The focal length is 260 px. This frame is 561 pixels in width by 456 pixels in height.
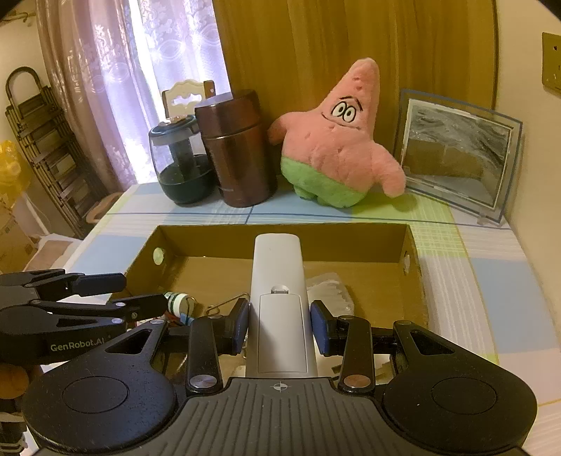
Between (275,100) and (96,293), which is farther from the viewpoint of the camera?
(275,100)

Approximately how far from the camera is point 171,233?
35.5 cm

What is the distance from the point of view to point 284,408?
0.05m

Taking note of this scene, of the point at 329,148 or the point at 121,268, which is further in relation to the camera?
the point at 121,268

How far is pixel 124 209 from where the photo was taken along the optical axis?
21.00 inches

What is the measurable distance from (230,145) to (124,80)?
1399mm

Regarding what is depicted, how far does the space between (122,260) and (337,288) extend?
36.4 centimetres

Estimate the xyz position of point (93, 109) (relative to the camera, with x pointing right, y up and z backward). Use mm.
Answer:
(-1270, 910, -1280)

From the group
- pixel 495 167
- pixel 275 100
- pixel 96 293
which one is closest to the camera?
pixel 96 293

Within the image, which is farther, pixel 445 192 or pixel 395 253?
pixel 445 192

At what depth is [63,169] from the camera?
58.83 inches

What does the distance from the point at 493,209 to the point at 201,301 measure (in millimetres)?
460

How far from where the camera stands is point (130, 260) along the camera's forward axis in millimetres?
401

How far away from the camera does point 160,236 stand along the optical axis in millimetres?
353

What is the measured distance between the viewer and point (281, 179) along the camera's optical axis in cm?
50.5

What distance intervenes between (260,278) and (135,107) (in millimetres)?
1647

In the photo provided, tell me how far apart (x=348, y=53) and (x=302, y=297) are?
0.41 meters

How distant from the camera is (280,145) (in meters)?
0.44

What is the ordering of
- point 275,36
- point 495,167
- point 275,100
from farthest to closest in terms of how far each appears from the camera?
point 275,100 → point 275,36 → point 495,167

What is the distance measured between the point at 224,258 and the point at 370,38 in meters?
0.42

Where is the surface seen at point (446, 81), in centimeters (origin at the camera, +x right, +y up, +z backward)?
(28.8, 27.9, -32.1)

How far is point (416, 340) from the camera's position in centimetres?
7.7

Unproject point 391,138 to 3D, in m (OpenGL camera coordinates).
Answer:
(0.200, 0.189, -0.417)
